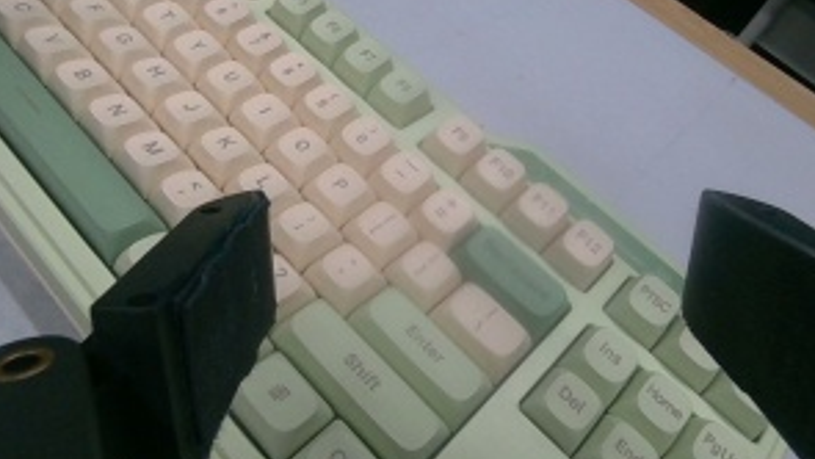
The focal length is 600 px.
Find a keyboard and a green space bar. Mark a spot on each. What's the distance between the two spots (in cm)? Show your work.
Keyboard: at (487, 396), depth ≈ 16.5 cm
Green space bar: at (106, 208), depth ≈ 16.3 cm
Offset in the image plane ≈ 11.6 cm
Depth offset = 16.5 − 16.3 = 0.2 cm
Straight-line distance = √(offset in the image plane² + depth offset²) = √(11.6² + 0.2²) = 11.6 cm
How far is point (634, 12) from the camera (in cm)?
39.9
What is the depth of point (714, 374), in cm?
17.8
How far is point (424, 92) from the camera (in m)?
0.219
